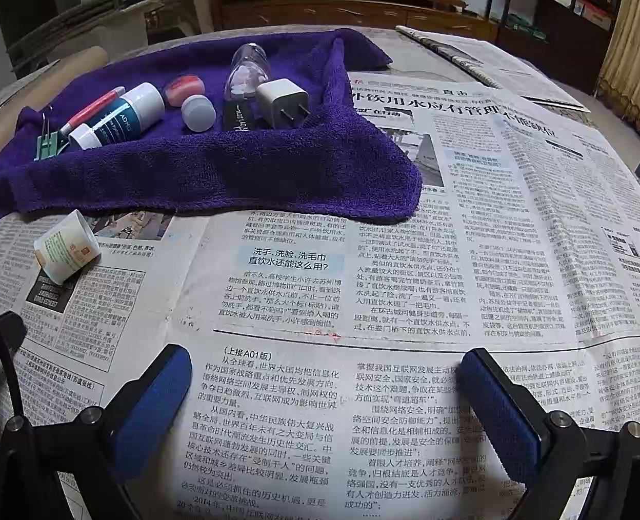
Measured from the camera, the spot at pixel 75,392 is 10.0 cm away.
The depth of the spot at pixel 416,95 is 24.6 cm.
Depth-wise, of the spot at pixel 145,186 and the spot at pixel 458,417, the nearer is the spot at pixel 458,417.
